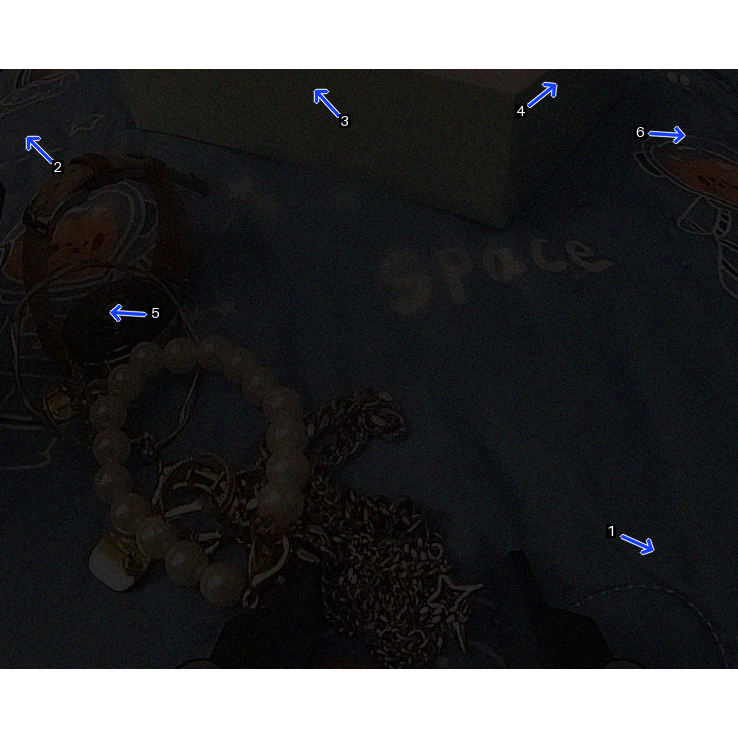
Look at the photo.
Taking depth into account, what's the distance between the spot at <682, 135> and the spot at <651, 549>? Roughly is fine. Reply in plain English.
Around 211 millimeters.
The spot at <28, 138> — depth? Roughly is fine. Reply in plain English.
It's about 260 millimeters away.
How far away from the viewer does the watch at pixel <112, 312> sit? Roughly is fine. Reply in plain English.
I'd say 160 millimeters.
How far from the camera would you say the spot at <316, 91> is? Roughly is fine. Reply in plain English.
I'd estimate 180 millimeters.
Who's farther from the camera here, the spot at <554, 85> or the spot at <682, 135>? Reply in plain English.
That would be the spot at <682, 135>.
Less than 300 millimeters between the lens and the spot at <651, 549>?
yes
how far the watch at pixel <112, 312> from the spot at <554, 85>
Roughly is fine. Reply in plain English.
Approximately 157 millimeters.
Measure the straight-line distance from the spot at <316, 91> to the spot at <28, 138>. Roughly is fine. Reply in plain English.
That's roughly 194 millimeters.
